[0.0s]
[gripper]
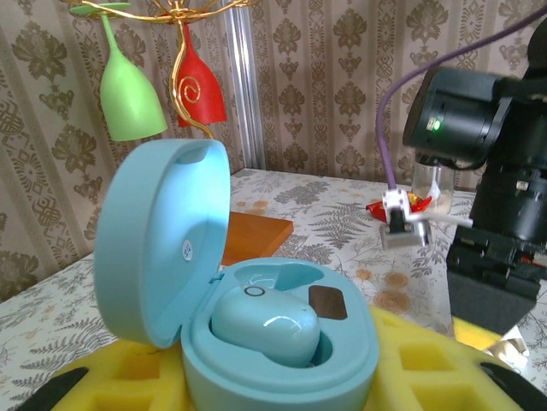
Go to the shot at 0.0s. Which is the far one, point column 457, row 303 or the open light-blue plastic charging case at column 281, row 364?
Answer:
point column 457, row 303
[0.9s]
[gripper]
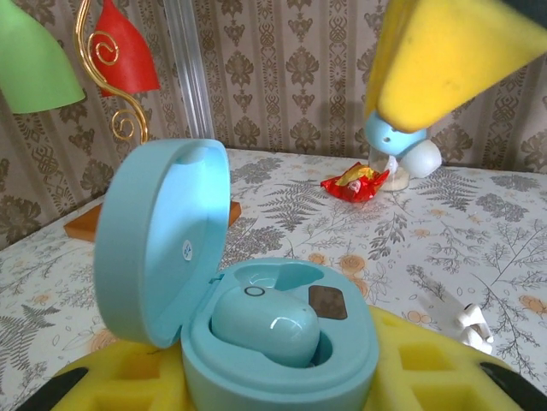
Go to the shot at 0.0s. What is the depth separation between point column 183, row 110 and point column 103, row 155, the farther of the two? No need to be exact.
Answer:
approximately 11cm
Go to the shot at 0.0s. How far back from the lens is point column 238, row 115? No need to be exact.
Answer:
approximately 83cm
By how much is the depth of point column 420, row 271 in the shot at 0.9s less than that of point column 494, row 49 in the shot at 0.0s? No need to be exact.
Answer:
20cm
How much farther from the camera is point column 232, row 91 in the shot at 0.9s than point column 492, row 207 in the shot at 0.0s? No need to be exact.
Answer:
47cm
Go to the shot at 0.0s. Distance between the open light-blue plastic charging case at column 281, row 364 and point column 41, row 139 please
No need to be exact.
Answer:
approximately 54cm
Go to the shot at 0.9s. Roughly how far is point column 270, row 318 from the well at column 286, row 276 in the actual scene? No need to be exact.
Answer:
approximately 4cm
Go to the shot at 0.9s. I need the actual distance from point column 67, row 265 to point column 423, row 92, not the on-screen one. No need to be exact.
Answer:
approximately 44cm
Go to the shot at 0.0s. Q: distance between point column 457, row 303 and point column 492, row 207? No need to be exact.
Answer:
approximately 8cm
